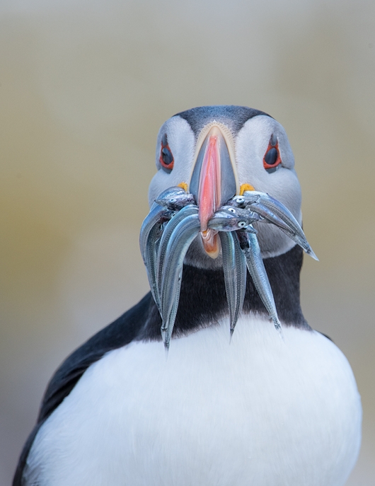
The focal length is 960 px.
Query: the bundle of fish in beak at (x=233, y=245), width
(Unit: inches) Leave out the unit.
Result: 2.5
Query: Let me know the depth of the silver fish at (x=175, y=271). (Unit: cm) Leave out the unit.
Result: 37.1
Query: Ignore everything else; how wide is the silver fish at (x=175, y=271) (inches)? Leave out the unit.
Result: 0.3
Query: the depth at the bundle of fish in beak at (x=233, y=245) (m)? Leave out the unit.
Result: 0.375
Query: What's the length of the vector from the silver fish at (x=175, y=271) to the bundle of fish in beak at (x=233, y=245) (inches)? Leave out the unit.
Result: 1.0
